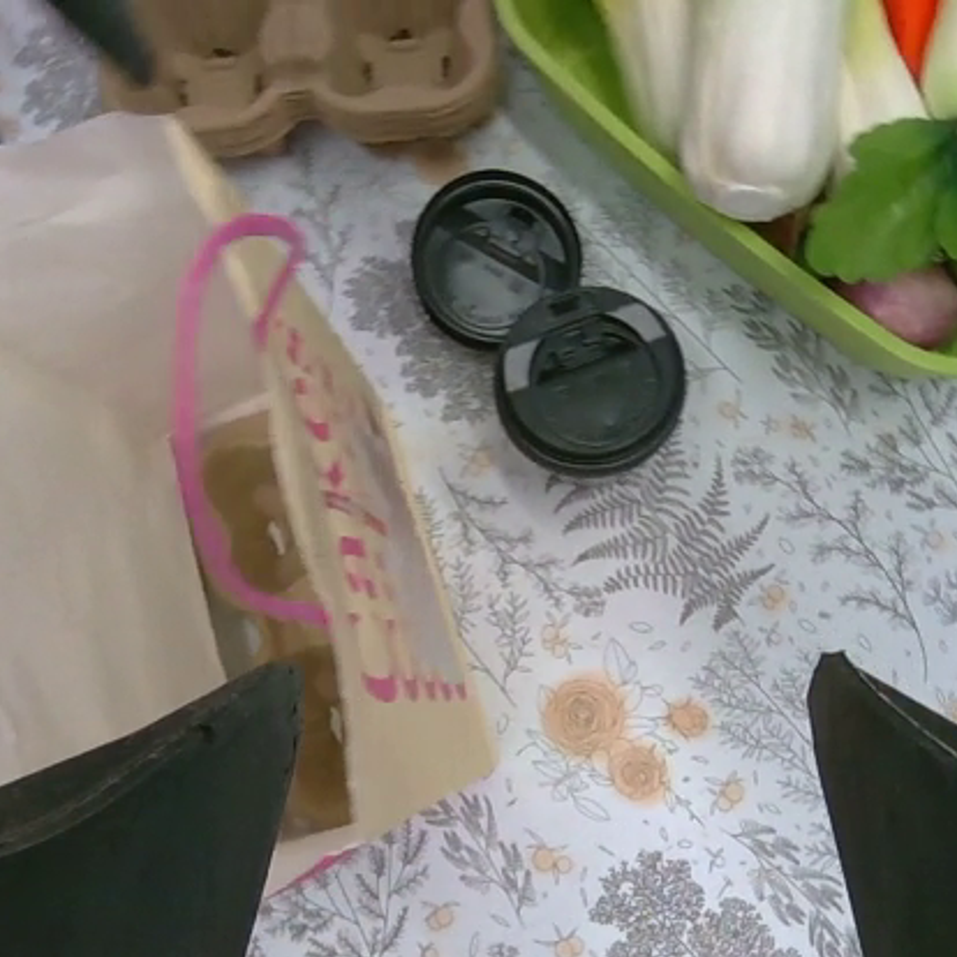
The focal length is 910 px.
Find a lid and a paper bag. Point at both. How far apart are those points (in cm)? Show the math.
Lid: pixel (592, 371), depth ≈ 41.3 cm
Paper bag: pixel (21, 606), depth ≈ 31.3 cm
Offset across the image ≈ 22.6 cm
Depth offset = 41.3 - 31.3 = 10.0 cm
Distance = √(offset across the image² + depth offset²) = √(22.6² + 10.0²) = 24.7 cm
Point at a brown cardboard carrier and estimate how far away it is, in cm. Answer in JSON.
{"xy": [387, 70], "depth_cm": 52.2}
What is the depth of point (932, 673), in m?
0.49
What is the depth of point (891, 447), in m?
0.51
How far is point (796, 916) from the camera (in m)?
0.47
